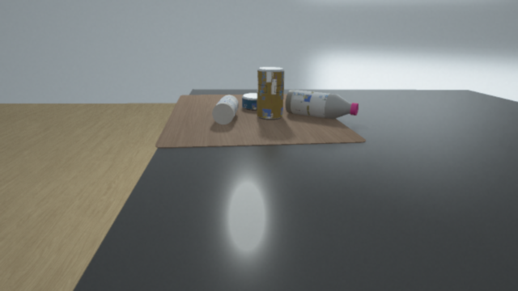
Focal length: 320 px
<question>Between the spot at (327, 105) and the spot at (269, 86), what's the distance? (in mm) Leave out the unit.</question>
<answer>148</answer>
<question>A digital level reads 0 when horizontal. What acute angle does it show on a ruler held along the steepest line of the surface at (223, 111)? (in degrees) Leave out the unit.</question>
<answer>90</answer>
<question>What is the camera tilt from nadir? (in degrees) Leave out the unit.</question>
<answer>71</answer>
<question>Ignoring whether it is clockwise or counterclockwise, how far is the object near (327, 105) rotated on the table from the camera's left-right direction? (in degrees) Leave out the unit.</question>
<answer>29</answer>
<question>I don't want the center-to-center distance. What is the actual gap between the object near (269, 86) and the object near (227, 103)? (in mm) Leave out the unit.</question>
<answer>48</answer>
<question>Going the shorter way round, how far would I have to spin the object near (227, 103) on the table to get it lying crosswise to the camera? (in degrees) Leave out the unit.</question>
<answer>87</answer>
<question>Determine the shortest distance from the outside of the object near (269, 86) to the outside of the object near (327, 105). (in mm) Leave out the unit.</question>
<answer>14</answer>
